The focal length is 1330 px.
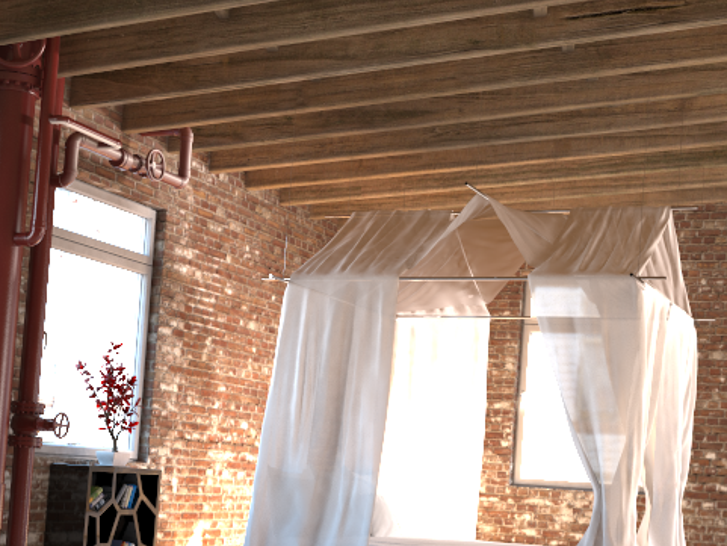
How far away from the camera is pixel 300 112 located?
860cm

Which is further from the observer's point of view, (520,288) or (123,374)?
(520,288)

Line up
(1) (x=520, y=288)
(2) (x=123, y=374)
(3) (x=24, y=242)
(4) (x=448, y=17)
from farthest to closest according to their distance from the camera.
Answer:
1. (1) (x=520, y=288)
2. (2) (x=123, y=374)
3. (3) (x=24, y=242)
4. (4) (x=448, y=17)

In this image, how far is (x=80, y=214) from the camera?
345 inches

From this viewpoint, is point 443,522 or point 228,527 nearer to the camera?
point 443,522

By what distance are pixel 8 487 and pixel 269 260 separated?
3681 millimetres

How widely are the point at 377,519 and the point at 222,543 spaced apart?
2.07 metres

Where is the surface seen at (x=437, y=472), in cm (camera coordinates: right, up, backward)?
(55, -146, -966)

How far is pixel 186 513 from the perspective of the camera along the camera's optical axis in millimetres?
9769

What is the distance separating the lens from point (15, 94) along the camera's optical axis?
24.9 feet

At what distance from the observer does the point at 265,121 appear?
9293 mm

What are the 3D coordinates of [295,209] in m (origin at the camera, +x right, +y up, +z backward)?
(-0.58, 0.53, -11.44)

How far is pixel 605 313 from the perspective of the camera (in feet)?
24.9

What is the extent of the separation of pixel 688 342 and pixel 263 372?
3.57 metres

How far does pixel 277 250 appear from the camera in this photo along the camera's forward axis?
36.5ft

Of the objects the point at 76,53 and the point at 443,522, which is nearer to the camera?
the point at 76,53

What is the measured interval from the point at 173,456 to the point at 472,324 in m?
2.38

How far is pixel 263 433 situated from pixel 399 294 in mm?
1837

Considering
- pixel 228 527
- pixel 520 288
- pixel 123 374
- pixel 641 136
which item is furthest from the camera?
pixel 520 288

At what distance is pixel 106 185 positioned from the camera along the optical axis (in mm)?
8875

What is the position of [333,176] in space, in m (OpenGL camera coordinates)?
(-0.24, 0.73, -10.34)

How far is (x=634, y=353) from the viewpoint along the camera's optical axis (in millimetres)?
7499

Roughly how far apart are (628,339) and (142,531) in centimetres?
353
